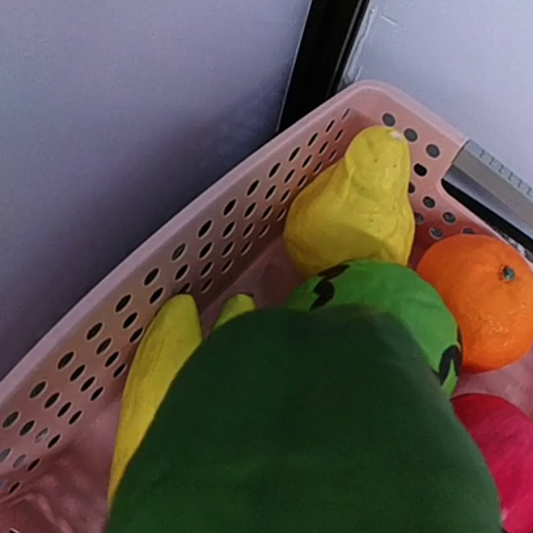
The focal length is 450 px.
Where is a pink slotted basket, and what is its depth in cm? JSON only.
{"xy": [7, 510], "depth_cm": 15.3}
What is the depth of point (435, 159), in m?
0.23
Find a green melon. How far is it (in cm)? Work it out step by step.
Location: (385, 287)
Edge pixels: (321, 272), (461, 350)
Apparent size = sqrt((461 - 321)^2 + (350 - 272)^2) = 160 px
Physical size ≈ 6.5 cm
Depth = focal length * physical size / apparent size = 450 * 6.5 / 160 = 18.3 cm
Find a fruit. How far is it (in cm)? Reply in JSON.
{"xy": [487, 284], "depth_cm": 20.0}
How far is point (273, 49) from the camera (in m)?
0.24
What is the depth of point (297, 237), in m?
0.22
